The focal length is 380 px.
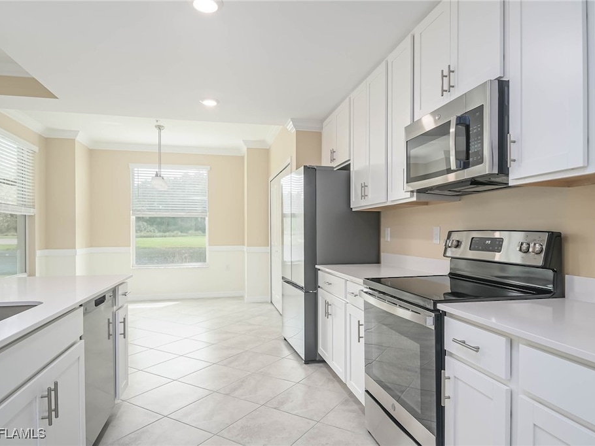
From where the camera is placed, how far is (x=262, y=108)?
3.79 metres

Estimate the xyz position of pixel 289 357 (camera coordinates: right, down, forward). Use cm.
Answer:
(-7, 127, 353)

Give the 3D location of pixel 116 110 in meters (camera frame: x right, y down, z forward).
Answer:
(-1.85, -1.15, 3.91)

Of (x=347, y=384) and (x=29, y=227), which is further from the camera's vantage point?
(x=29, y=227)

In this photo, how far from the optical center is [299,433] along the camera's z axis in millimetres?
2212

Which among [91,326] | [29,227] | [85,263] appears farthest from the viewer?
[85,263]

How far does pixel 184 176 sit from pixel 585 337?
21.1ft

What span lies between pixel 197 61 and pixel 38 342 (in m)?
2.10

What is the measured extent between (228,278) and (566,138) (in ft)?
20.0

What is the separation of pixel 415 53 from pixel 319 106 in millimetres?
1565

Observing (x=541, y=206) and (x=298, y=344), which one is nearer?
(x=541, y=206)

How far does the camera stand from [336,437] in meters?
2.16

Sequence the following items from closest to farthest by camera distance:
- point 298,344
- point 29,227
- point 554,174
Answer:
point 554,174
point 298,344
point 29,227

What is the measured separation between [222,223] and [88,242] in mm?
2178

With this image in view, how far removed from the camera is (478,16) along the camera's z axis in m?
1.68

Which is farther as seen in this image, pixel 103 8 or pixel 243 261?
pixel 243 261

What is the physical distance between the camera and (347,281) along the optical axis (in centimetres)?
265

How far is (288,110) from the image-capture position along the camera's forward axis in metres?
3.83

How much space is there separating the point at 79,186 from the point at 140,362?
3516mm

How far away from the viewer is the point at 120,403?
8.65ft

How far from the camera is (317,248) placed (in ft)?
10.9

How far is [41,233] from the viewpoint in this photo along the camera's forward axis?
5.37 meters

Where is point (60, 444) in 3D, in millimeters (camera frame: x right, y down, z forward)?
(-955, 895, 1544)
